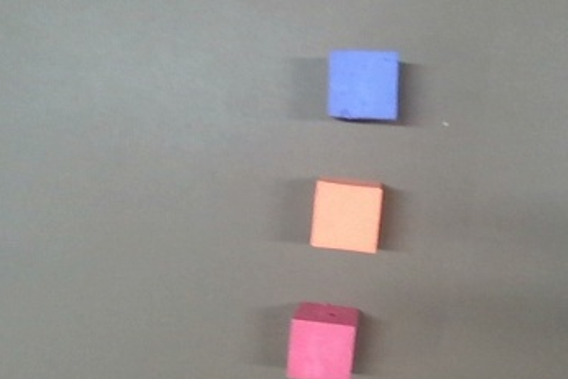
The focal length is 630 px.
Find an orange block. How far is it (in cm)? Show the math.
Position in the image: (346, 209)
Opposite edges: (343, 248), (350, 181)
Span in pixels = sqrt((350 - 343)^2 + (248 - 181)^2) = 67 px
True span: about 6.1 cm
Distance from the camera = focal length * true span / span in pixels = 630 * 6.1 / 67 = 57.4 cm
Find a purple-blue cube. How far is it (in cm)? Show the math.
Position in the image: (364, 77)
Opposite edges: (330, 85), (397, 85)
Span in pixels = 397 - 330 = 67 px
True span: about 6.0 cm
Distance from the camera = focal length * true span / span in pixels = 630 * 6.0 / 67 = 56.4 cm
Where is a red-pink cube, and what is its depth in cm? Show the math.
Position in the image: (323, 330)
Opposite edges: (289, 338), (354, 347)
Span in pixels = sqrt((354 - 289)^2 + (347 - 338)^2) = 66 px
True span: about 6.2 cm
Distance from the camera = focal length * true span / span in pixels = 630 * 6.2 / 66 = 59.2 cm
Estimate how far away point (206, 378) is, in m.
0.669
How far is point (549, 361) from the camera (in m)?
0.655
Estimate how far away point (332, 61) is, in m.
0.565
